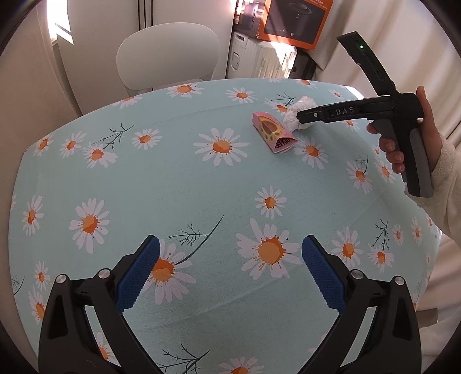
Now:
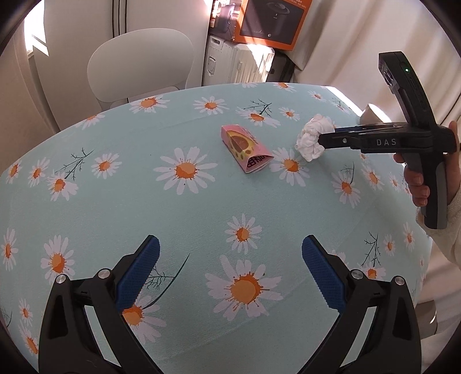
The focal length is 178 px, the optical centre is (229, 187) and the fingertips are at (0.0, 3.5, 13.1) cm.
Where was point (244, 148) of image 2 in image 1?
[273, 131]
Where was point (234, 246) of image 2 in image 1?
[263, 211]
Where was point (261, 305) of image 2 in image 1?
[283, 267]
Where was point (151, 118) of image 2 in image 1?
[188, 102]
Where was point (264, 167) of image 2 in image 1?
[289, 149]
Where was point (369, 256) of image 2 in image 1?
[379, 240]
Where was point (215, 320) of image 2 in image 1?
[241, 278]
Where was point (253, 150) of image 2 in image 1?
[281, 133]
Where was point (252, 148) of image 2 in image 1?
[280, 131]
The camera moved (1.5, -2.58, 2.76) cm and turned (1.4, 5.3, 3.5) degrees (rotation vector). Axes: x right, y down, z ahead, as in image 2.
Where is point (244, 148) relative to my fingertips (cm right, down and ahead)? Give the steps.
Same point in image 1: (273, 131)
Lens distortion: too large to triangulate
Estimated depth: about 18.4 cm
Right of the camera = (x - centre x) * depth / focal length = (244 - 229) * 18.4 / 178 = 1.6 cm
Down from the camera = (y - centre y) * depth / focal length = (148 - 187) * 18.4 / 178 = -4.0 cm
Offset = (right, down, depth) - fingertips = (1.6, -4.0, 18.4) - (0.0, 3.5, 13.1) = (1.6, -7.5, 5.3) cm
Between the fingers? no
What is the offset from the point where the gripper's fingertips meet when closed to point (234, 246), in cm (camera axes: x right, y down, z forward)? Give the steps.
Same point in image 1: (263, 211)
Lens distortion: small
Corrected for the turn = (263, 211) rotated by (-1.4, -5.3, -3.5) degrees = (248, 213)
Parallax in y = 213 - 246 = -33 px
Pixels from centre = 213 - 187 = 26 px
Depth = (focal length * move down - pixels from centre * move ahead) / parallax = (178 * (-2.58) - 26 * 2.76) / (-33) = (-459.24 - 71.76) / (-33) = -531 / (-33) = 16.1 cm
Right of the camera: about 0.5 cm
Down from the camera: about 5.6 cm
Offset = (right, down, depth) - fingertips = (0.5, 5.6, 16.1) - (0.0, 3.5, 13.1) = (0.5, 2.1, 3.0) cm
Between the fingers? no
